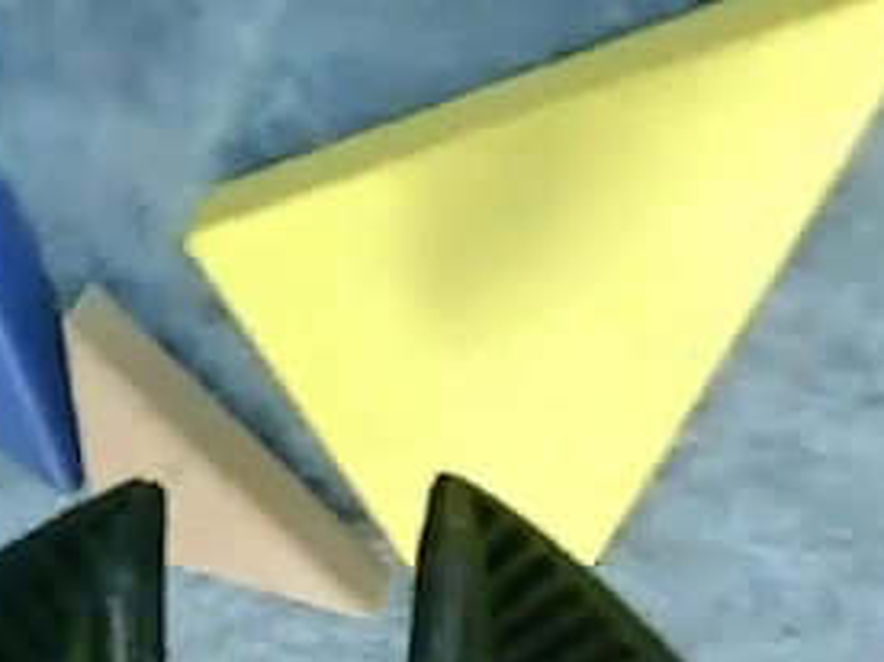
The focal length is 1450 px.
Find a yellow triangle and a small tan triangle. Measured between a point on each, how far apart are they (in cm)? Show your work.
Yellow triangle: pixel (503, 287), depth ~ 12.8 cm
Small tan triangle: pixel (252, 528), depth ~ 15.7 cm
Difference in the image plane ~ 3.5 cm
Depth difference = 15.7 - 12.8 = 2.9 cm
Total distance = sqrt(difference in the image plane**2 + depth difference**2) = sqrt(3.5**2 + 2.9**2) = 4.5 cm
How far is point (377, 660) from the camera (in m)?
0.177
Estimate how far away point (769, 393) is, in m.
0.136
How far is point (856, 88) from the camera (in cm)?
10.7
